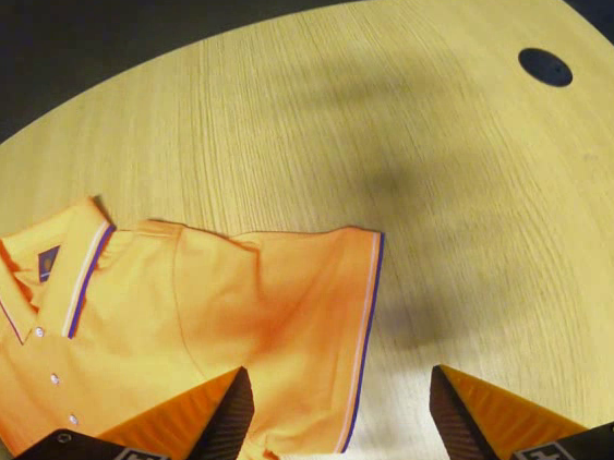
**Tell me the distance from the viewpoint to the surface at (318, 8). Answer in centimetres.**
29.6

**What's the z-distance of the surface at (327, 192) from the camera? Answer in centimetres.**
22.9

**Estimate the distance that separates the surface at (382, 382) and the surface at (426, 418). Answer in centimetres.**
4.0

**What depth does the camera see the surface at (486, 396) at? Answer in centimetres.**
10.4

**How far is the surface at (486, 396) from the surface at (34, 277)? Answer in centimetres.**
35.8

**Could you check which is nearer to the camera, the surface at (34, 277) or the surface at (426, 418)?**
surface at (426, 418)

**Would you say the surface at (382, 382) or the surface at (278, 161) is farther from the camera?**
surface at (278, 161)

